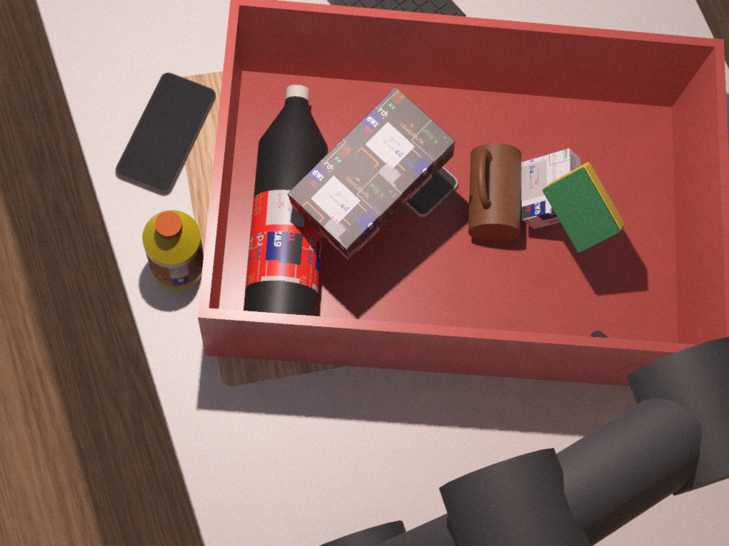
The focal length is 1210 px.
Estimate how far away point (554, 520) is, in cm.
101.7
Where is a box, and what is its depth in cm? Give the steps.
Location: (371, 173)
Edges: (316, 228), (428, 117)
Apparent size = sqrt((428 - 316)^2 + (228 - 117)^2) = 158 px
True size ≈ 18.3 cm
Depth = focal length * true size / apparent size = 1210 * 18.3 / 158 = 140.1 cm
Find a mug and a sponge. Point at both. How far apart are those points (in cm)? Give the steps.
Mug: pixel (495, 193), depth ≈ 150.5 cm
Sponge: pixel (584, 207), depth ≈ 143.5 cm
Offset across the image ≈ 10.0 cm
Depth offset = 150.5 - 143.5 = 7.0 cm
Distance = sqrt(offset across the image^2 + depth offset^2) = sqrt(10.0^2 + 7.0^2) = 12.2 cm
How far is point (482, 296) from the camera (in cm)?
153.0
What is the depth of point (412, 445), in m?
1.467
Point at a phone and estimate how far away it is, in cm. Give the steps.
Location: (166, 133)
Edges: (138, 120), (192, 146)
Apparent size = sqrt((192 - 138)^2 + (146 - 120)^2) = 60 px
True size ≈ 7.8 cm
Depth = focal length * true size / apparent size = 1210 * 7.8 / 60 = 157.3 cm
